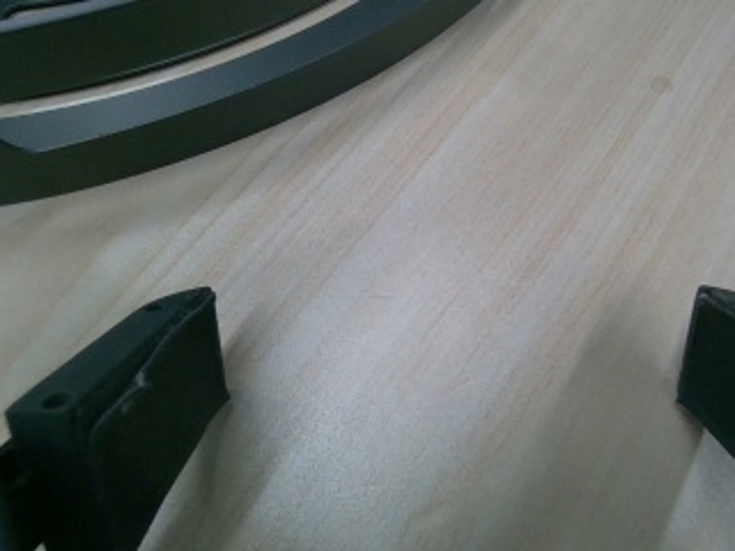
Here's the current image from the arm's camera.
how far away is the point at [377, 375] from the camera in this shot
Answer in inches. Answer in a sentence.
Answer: The point at [377, 375] appears at a camera distance of 4.0 in.
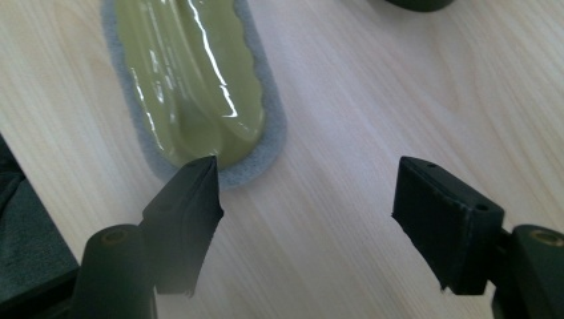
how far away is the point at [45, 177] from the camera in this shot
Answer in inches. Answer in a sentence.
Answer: The point at [45, 177] appears at a camera distance of 6.8 in.
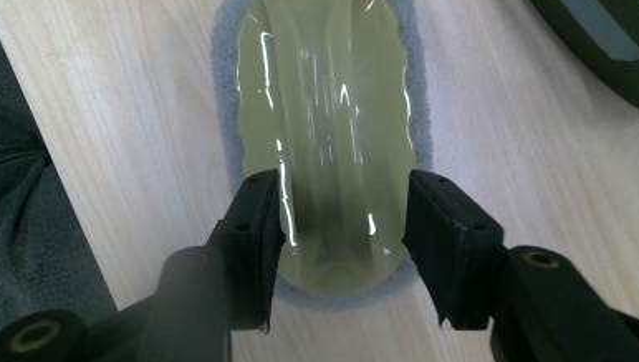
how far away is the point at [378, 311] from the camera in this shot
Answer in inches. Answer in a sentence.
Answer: The point at [378, 311] appears at a camera distance of 6.6 in.
